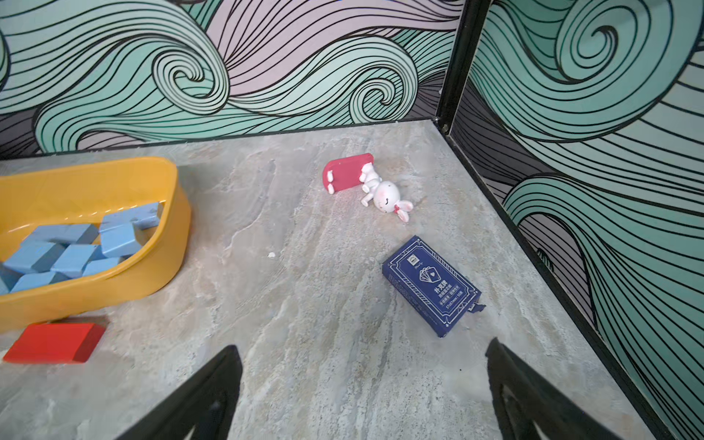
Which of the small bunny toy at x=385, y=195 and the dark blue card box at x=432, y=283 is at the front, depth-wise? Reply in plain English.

Between the small bunny toy at x=385, y=195 and the dark blue card box at x=432, y=283, the lens is nearest to the dark blue card box.

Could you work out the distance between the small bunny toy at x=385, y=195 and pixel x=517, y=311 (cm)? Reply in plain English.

A straight line from the small bunny toy at x=385, y=195 to pixel x=517, y=311 would be 20.0 centimeters long.

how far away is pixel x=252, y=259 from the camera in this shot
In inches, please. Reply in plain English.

From where the picture was taken, pixel x=252, y=259 is about 11.8 inches away.

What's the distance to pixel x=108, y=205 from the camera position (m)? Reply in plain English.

The depth of pixel x=108, y=205 is 0.334 meters.

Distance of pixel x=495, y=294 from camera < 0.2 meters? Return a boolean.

false

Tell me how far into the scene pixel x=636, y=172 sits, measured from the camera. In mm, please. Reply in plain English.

Measured from the camera, pixel x=636, y=172 is 251 millimeters away.

